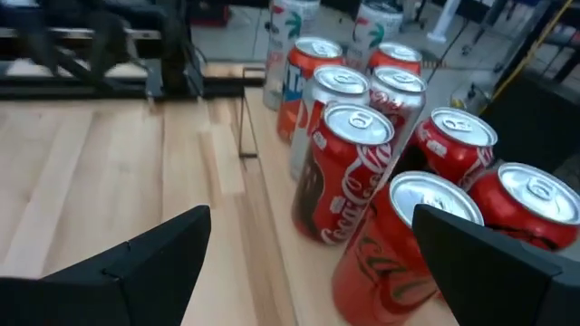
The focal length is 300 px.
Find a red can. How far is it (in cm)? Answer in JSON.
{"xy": [314, 51], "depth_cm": 32.1}
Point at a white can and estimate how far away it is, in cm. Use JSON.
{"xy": [293, 23], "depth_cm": 35.5}
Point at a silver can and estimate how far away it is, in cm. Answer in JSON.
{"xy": [339, 85], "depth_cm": 26.8}
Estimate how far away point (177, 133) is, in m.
0.591
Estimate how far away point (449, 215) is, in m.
0.093
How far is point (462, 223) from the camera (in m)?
0.087
